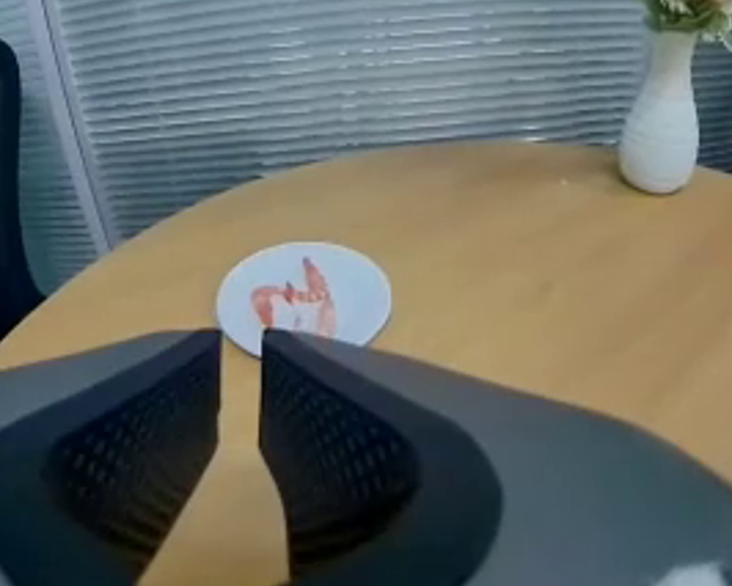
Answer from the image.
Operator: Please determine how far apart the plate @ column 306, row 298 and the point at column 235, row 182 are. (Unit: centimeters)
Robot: 40 cm.
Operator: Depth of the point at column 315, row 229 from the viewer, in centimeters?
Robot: 48 cm.
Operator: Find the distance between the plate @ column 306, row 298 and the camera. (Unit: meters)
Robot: 0.38 m.
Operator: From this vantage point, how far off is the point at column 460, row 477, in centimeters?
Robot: 7 cm.
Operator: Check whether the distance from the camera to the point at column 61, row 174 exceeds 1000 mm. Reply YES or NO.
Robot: NO.
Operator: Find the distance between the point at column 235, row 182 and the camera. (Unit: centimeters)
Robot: 68 cm.
